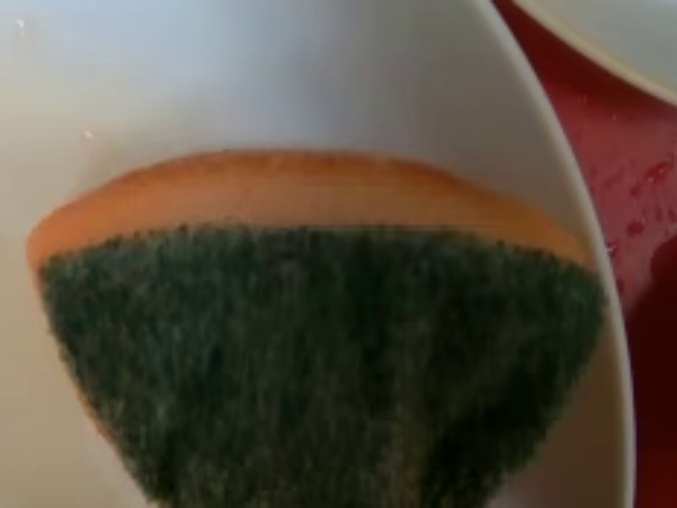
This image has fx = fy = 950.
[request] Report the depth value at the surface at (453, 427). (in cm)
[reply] 8.9cm.
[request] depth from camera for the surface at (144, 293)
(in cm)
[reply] 8.7cm.
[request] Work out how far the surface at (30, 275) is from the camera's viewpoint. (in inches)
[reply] 4.1in.
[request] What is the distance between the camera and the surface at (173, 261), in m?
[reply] 0.086m.
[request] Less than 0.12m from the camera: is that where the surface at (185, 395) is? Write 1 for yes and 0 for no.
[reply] 1
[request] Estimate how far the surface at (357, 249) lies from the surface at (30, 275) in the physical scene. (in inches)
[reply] 1.6in.
